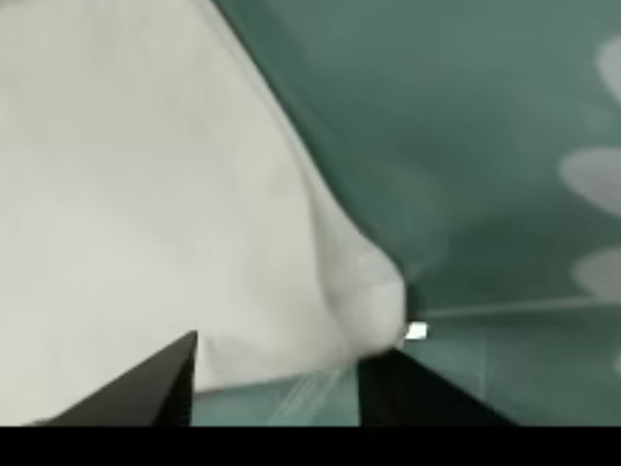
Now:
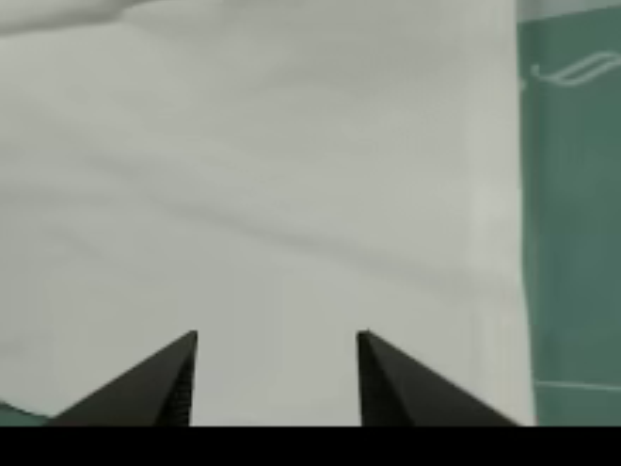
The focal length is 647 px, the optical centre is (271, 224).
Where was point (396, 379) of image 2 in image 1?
on the gripper
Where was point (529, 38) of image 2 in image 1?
out of view
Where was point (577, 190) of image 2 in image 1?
[337, 15]
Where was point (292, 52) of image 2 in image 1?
out of view
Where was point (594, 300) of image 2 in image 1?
[428, 182]
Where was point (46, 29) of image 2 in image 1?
out of view
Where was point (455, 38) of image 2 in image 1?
out of view
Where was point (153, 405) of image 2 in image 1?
on the gripper
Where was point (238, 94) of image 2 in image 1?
out of view
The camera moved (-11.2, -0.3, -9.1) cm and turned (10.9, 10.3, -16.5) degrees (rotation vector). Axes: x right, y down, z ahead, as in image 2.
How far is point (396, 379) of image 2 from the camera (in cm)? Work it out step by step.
Match in image 1: it moves with the camera, so can't triangulate
Depth ≈ 15.7 cm
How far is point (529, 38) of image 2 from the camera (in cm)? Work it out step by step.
Match in image 1: out of view, so can't triangulate
Depth ≈ 22.7 cm
